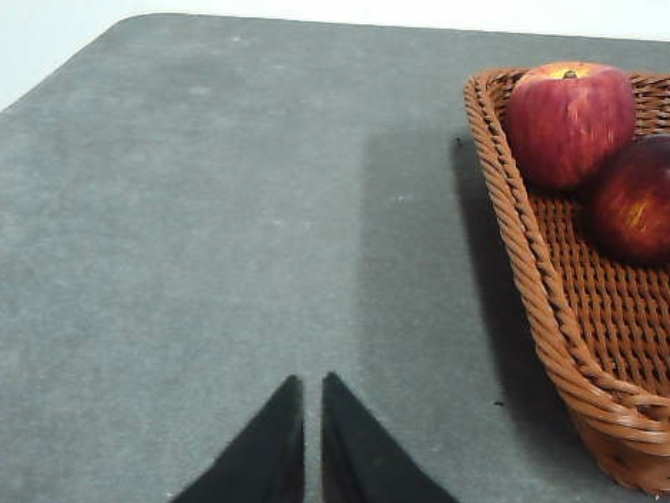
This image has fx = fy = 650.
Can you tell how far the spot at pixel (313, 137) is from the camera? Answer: About 46.7 cm
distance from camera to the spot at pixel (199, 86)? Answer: About 53.8 cm
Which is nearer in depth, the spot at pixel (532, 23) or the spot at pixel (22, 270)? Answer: The spot at pixel (22, 270)
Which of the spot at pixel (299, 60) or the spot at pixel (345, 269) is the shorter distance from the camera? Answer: The spot at pixel (345, 269)
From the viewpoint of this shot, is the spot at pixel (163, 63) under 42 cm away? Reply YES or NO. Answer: NO
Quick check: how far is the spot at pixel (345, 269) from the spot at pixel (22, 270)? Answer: About 16.4 cm
